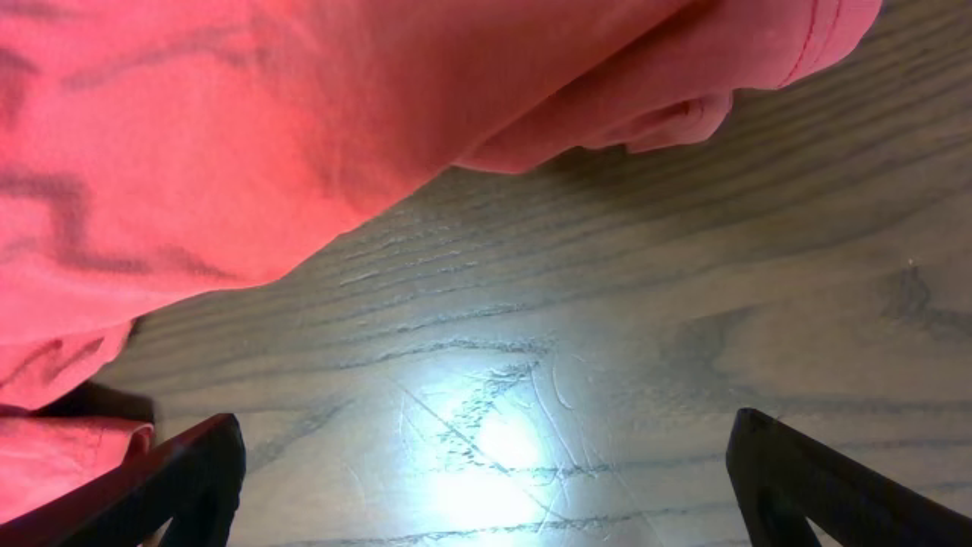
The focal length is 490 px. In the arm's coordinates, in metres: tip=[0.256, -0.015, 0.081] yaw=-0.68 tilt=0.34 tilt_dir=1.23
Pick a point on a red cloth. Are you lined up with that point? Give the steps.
Red cloth: pixel (224, 123)
Where the gripper would land: (511, 335)
Offset right in the image ≈ -0.109 m
Offset up in the image ≈ 0.079 m
Image right, in the arm's axes = (cos(yaw), sin(yaw)) = (cos(-0.68), sin(-0.68)) = (0.778, -0.629)
Image up, in the arm's axes = (-sin(yaw), cos(yaw)) = (0.629, 0.778)
Move = offset right × image right + offset up × image up = -0.109 × (0.778, -0.629) + 0.079 × (0.629, 0.778) = (-0.035, 0.130) m
Target = tip + move = (0.256, -0.015) + (-0.035, 0.130) = (0.221, 0.115) m
Length of the move = √((-0.035)² + 0.130²) = 0.135 m
Lined up (within 0.02 m)? 0.135 ≥ 0.02, so no
